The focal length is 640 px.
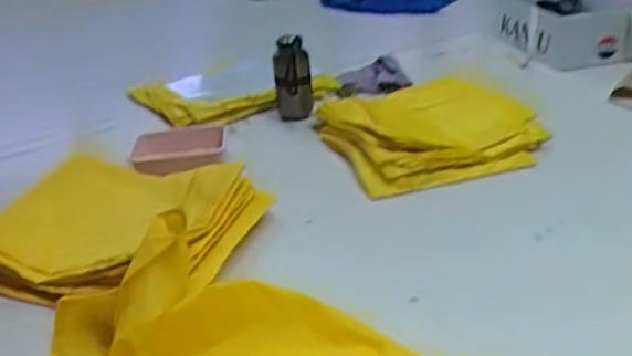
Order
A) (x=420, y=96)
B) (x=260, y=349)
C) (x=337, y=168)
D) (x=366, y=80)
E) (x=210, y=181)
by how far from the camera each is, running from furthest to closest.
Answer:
(x=366, y=80)
(x=420, y=96)
(x=337, y=168)
(x=210, y=181)
(x=260, y=349)

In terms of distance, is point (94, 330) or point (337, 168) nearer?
point (94, 330)

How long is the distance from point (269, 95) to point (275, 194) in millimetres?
485

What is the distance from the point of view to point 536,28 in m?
1.61

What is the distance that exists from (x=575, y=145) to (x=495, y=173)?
0.16 metres

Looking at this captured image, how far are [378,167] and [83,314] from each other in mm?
520

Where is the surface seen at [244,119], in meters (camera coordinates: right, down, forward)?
(-0.150, -0.122, 1.355)

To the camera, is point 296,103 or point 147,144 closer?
point 147,144

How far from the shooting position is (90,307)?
28.25 inches

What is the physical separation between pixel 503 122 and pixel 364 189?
344mm

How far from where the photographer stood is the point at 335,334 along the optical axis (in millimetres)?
692

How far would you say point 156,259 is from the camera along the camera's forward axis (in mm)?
725

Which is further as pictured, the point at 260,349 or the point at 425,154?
the point at 425,154

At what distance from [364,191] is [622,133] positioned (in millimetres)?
483

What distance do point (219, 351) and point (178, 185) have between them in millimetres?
416

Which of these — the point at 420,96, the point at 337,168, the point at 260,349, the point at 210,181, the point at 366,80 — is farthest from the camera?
the point at 366,80

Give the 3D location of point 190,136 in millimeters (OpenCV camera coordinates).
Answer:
(-217, -72, 1110)

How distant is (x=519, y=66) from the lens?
5.213 ft

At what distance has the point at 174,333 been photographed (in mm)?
667

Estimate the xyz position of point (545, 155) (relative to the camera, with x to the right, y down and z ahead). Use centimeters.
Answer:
(39.6, -3.9, 111.0)

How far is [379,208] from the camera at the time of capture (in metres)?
1.01

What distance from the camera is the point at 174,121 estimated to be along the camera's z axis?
132.0cm

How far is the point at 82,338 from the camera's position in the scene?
0.73 meters
